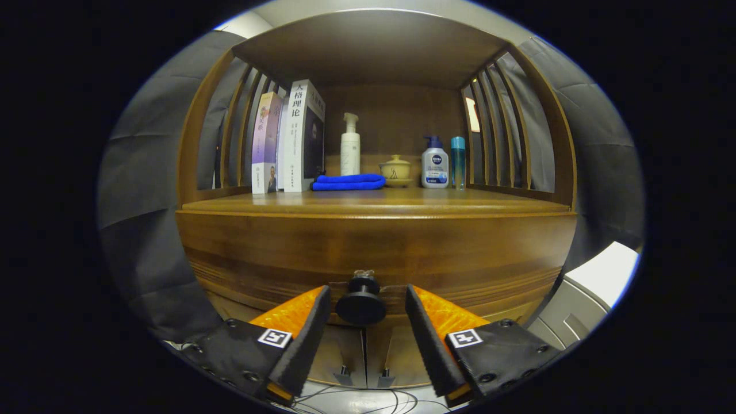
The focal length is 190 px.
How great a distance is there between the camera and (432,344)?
0.068 metres

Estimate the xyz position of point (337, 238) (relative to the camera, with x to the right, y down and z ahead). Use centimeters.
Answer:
(-3.2, 2.4, 16.2)

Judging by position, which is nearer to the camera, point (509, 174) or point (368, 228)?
point (368, 228)

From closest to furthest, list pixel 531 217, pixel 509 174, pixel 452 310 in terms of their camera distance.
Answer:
pixel 452 310 → pixel 531 217 → pixel 509 174

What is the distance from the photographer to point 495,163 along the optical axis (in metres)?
0.341

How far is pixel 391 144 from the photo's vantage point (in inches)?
19.09

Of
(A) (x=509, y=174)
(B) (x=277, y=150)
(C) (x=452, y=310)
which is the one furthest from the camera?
(B) (x=277, y=150)

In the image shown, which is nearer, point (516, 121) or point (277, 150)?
point (516, 121)

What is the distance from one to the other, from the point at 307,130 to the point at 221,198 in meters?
0.222

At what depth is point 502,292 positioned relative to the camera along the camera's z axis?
0.168 m

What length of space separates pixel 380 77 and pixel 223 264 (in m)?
0.614

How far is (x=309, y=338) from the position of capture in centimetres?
7.7

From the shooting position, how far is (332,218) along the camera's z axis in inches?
6.26

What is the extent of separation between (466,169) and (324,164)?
0.403 m

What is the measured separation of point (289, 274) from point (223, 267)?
10.6cm

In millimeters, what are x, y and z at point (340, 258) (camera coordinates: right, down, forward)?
(-30, 45, 165)

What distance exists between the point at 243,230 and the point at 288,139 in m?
0.225

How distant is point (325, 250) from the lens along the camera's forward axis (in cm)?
16.4

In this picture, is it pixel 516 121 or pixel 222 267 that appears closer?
pixel 222 267

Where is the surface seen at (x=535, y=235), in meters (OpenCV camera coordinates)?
(0.186, 0.027, 0.157)

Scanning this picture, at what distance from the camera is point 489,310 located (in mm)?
168

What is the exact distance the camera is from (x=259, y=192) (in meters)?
0.308

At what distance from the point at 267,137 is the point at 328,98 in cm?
29.1
